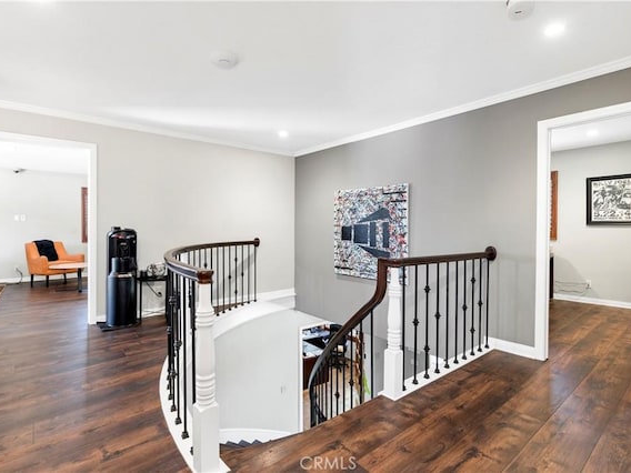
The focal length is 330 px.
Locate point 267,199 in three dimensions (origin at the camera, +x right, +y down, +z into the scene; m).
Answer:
(-0.85, -0.65, 5.71)

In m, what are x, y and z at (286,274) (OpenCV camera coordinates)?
(-0.54, 0.69, 5.96)

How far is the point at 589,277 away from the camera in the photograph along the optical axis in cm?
564

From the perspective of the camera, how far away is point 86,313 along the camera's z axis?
4.64 m

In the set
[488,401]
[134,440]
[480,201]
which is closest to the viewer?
[134,440]

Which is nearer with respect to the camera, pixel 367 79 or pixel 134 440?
pixel 134 440

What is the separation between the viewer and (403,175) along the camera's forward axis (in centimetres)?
439

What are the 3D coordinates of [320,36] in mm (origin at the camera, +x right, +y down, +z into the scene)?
(32, -1420, 2341)

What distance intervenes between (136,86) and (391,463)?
363 centimetres

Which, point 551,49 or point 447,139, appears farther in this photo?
point 447,139

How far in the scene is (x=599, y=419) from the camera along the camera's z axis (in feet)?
7.08

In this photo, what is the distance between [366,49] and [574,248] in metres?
5.47

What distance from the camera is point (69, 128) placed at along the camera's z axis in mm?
3881

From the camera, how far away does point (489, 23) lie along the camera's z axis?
222cm

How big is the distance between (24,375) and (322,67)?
141 inches

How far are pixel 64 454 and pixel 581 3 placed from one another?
398 centimetres

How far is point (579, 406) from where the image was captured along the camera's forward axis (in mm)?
2310

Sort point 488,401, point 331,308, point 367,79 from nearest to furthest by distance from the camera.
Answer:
point 488,401 → point 367,79 → point 331,308

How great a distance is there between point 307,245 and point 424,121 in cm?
279

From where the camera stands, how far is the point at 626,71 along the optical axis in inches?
109

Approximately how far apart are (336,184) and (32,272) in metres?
6.58

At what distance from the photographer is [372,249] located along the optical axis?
15.6ft

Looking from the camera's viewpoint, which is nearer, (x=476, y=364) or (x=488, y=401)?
(x=488, y=401)
